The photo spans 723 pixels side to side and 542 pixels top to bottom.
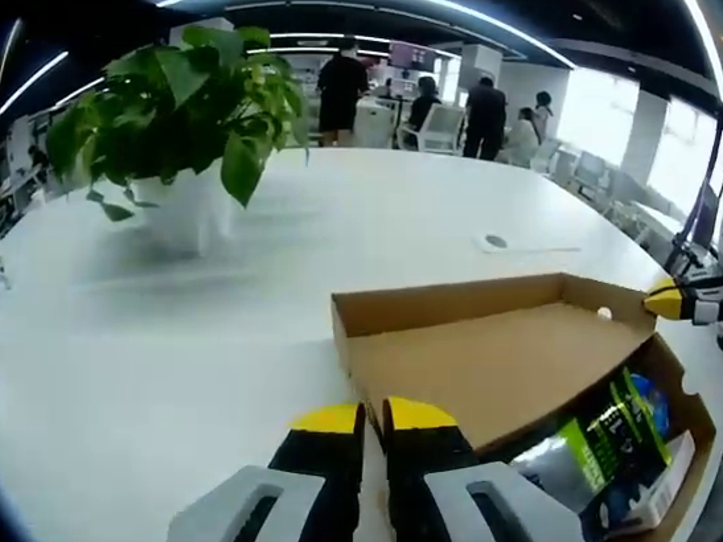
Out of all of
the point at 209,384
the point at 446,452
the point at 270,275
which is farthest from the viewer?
the point at 270,275

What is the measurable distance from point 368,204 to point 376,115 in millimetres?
2583

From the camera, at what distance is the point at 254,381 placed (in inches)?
8.36

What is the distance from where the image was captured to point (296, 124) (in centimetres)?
34.4

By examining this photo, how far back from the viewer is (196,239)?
1.091 feet

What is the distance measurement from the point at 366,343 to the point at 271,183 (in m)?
0.464

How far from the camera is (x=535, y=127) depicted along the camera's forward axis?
243.2cm

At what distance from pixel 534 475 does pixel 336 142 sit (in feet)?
9.297

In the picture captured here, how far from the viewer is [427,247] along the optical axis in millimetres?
400

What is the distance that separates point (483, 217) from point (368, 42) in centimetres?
657.6

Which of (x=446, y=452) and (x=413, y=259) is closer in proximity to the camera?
(x=446, y=452)

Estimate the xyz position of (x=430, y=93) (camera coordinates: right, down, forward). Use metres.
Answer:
(0.613, -1.650, 2.152)

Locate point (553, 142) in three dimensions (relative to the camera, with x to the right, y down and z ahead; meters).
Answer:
(2.203, -1.525, 2.432)

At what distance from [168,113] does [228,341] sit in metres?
0.233

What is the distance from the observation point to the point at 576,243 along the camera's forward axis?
487 millimetres

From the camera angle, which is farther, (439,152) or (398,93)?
(398,93)

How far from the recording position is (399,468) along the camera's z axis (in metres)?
0.062

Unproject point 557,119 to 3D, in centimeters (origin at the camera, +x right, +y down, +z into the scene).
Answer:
(368.2, -294.0, 377.7)

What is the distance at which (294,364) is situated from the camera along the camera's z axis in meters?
0.231

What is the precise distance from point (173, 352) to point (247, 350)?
3.18 inches

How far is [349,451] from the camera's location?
0.072m

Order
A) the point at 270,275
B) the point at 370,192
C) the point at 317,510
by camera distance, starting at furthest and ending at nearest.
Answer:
the point at 370,192, the point at 270,275, the point at 317,510

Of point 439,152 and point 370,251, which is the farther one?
point 439,152
